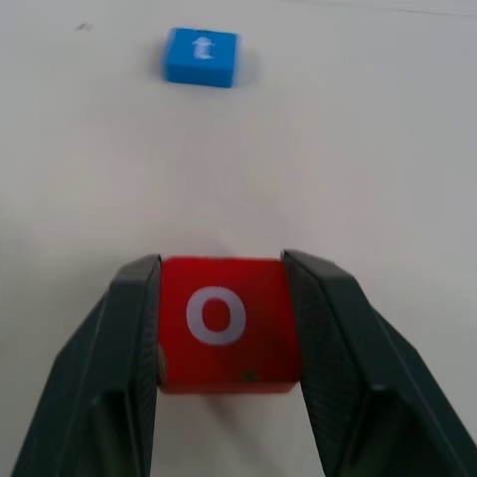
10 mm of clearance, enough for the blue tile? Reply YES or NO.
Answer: NO
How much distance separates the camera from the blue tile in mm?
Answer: ~176 mm
